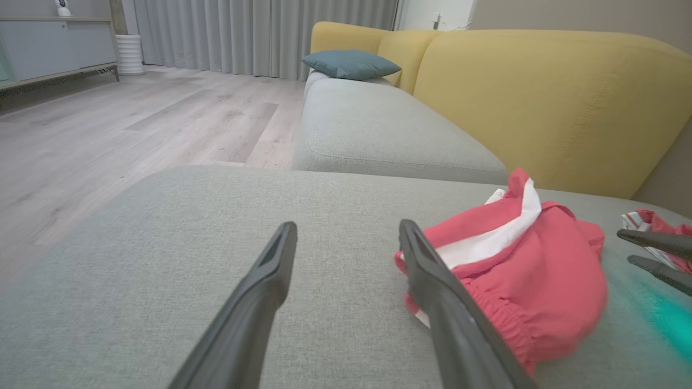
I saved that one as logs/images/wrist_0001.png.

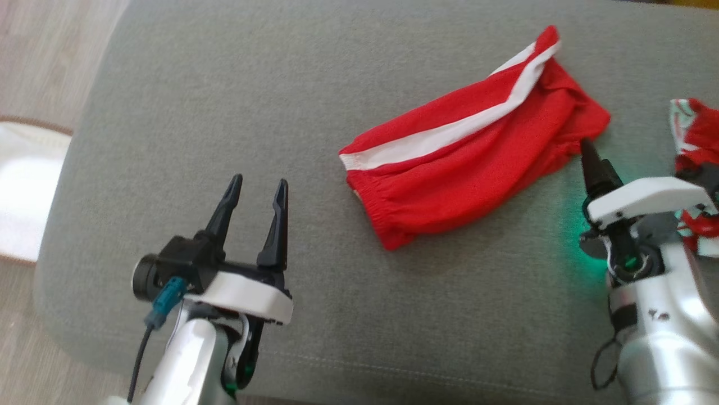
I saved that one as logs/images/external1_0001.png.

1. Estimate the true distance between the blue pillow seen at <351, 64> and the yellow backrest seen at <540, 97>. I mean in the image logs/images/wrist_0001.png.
1.15 m
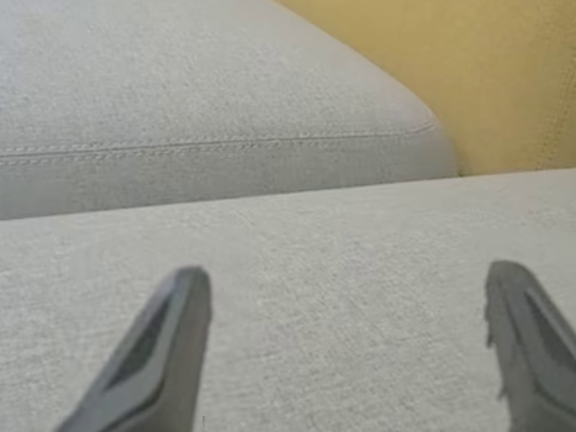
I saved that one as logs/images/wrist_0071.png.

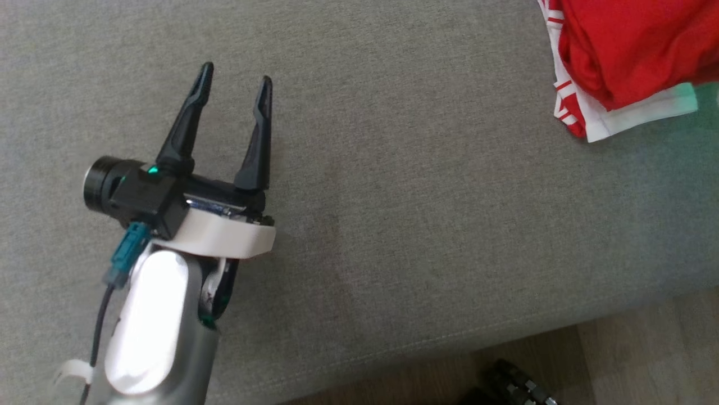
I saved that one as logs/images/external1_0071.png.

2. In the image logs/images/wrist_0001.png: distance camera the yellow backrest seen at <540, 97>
0.65 m
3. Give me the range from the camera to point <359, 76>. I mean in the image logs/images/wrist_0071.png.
0.65 m
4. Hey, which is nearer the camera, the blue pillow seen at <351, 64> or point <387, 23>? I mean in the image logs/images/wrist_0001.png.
the blue pillow seen at <351, 64>
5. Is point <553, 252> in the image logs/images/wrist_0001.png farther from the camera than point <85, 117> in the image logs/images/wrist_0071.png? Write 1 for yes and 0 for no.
0
